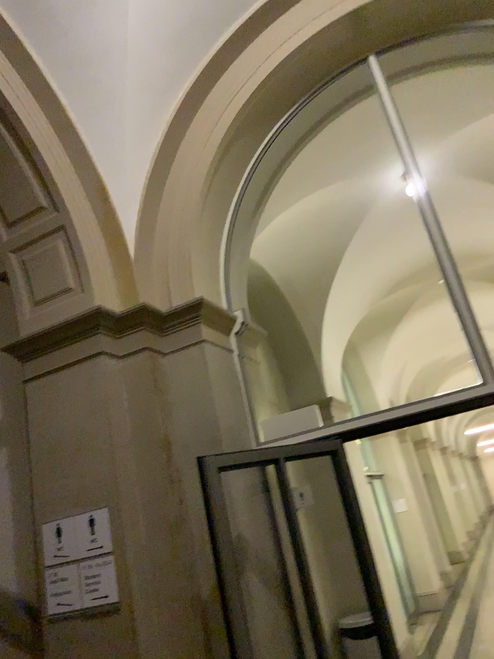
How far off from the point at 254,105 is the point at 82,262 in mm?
1431

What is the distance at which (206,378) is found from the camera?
3055 mm

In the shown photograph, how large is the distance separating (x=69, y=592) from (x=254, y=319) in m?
2.04

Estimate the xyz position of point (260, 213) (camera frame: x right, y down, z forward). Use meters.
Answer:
(0.10, -0.80, 4.05)

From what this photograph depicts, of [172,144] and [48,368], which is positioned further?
[172,144]

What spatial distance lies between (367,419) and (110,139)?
6.99 ft

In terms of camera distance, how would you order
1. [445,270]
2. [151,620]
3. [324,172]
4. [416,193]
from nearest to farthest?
[151,620], [445,270], [416,193], [324,172]

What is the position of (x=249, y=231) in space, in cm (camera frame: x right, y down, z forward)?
(3, -64, 389)

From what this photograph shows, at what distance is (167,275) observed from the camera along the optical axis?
318 cm

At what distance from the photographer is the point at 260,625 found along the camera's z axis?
101 inches

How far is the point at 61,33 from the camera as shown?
2.92 metres

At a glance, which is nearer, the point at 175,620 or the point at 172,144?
the point at 175,620

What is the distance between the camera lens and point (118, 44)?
9.68 feet

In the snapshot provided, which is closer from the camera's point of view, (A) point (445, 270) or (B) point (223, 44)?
(A) point (445, 270)

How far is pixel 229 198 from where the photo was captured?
3.59m

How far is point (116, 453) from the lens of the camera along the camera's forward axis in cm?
275

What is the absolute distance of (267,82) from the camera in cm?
333

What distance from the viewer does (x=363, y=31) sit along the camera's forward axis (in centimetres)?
332

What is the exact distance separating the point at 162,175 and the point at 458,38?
2.03 metres

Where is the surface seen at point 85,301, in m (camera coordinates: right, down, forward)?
(-0.91, -0.12, 3.11)

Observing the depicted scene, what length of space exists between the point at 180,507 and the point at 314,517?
0.68 m

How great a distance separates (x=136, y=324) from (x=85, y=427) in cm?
61

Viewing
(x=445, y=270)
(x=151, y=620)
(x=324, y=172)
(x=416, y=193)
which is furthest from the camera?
(x=324, y=172)
